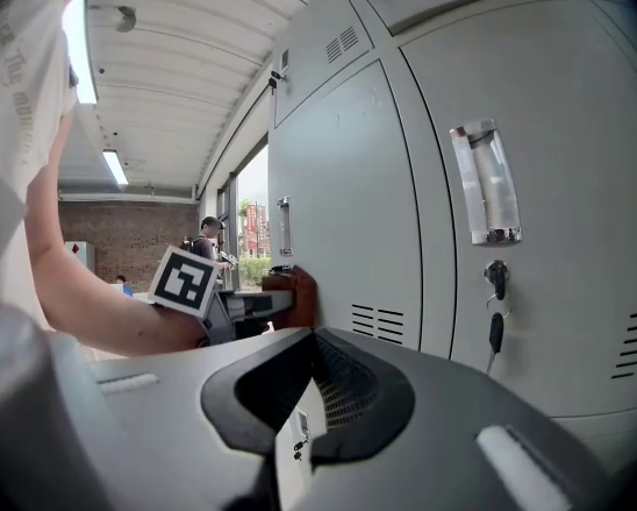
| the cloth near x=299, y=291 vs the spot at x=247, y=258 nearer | the cloth near x=299, y=291 |
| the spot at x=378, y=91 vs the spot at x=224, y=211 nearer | the spot at x=378, y=91 |
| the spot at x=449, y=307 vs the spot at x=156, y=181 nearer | the spot at x=449, y=307 |
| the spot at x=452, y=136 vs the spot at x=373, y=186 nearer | the spot at x=452, y=136 |
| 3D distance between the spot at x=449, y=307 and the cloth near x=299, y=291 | 7.8 in |
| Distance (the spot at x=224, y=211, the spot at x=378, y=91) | 146.7 in |
